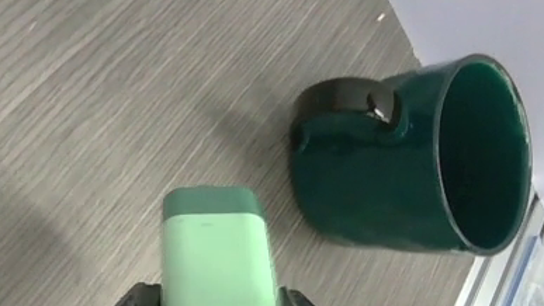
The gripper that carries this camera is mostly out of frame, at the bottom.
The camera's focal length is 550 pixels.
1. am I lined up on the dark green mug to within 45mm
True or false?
false
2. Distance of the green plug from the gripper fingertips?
Around 19mm, I'd say.
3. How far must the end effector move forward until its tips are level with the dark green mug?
83mm.
